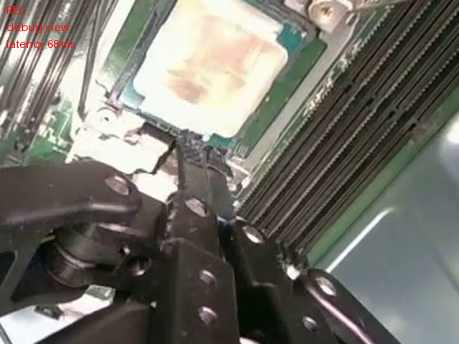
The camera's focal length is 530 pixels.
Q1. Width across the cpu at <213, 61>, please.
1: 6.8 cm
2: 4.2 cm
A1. 2

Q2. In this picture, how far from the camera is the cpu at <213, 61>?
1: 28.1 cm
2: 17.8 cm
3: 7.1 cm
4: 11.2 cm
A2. 2

